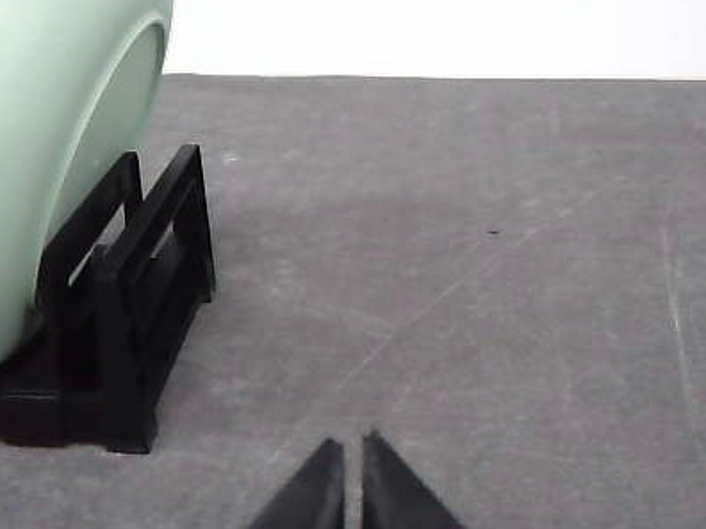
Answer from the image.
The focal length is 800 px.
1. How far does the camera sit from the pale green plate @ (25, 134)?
Maybe 0.233 metres.
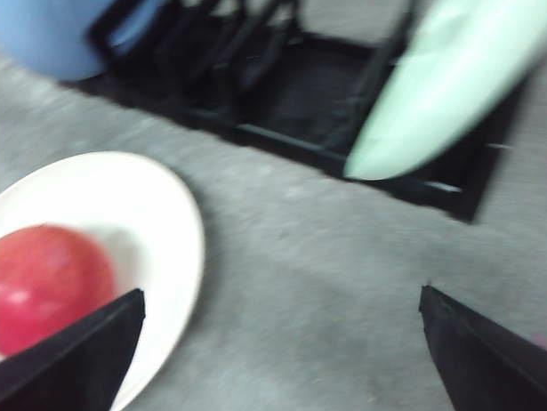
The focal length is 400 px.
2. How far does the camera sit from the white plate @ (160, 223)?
Maybe 0.299 metres.
